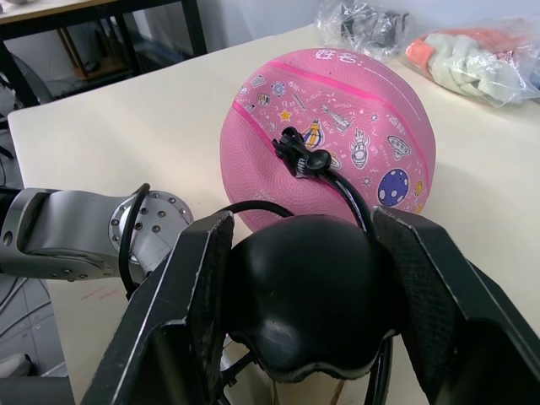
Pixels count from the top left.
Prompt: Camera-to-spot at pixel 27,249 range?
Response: about 8.1 inches

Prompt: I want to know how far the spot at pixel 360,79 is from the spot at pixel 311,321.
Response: about 7.5 inches

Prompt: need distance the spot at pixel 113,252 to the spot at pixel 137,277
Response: about 0.9 inches

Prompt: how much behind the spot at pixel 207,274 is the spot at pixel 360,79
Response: about 5.9 inches

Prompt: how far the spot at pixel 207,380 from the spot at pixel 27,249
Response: about 7.9 inches

